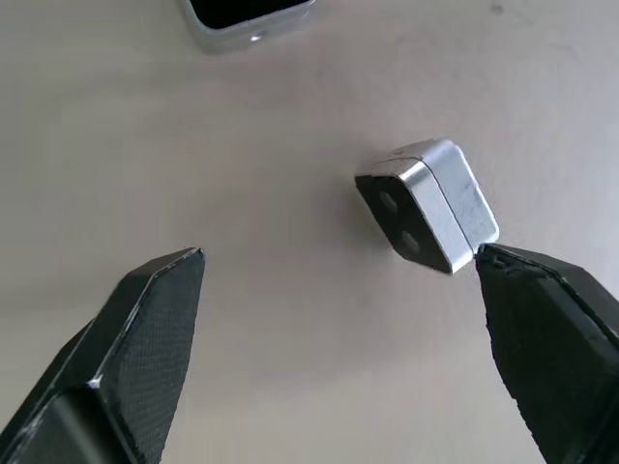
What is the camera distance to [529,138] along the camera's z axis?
16.9 cm

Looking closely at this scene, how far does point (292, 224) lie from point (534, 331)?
9.1cm

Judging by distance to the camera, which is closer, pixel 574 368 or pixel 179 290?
pixel 574 368

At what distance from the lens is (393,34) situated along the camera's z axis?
153 mm

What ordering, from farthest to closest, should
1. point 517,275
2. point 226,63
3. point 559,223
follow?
point 559,223, point 226,63, point 517,275

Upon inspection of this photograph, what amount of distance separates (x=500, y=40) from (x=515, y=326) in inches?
5.46

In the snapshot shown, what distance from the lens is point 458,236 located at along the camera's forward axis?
4.81 inches

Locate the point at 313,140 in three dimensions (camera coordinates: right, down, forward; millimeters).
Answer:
(3, -35, 148)

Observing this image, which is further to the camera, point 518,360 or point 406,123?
point 406,123

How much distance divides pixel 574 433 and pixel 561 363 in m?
0.011

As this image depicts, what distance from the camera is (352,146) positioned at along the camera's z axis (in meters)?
0.152

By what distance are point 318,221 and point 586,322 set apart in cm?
9.9

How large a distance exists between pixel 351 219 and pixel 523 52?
10.8 centimetres

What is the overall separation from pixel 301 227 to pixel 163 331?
3.15 inches

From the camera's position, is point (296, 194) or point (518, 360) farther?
point (296, 194)

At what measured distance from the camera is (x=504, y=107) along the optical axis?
16.5 centimetres

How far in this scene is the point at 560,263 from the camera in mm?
78

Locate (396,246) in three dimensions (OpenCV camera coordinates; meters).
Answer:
(0.036, 0.006, 0.153)

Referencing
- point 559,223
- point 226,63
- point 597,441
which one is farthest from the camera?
point 559,223

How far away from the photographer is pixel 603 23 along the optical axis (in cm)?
17.5

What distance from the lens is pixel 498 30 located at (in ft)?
0.536

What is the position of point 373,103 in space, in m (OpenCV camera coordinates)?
(0.027, -0.051, 0.153)

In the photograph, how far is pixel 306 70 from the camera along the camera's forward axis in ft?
0.477
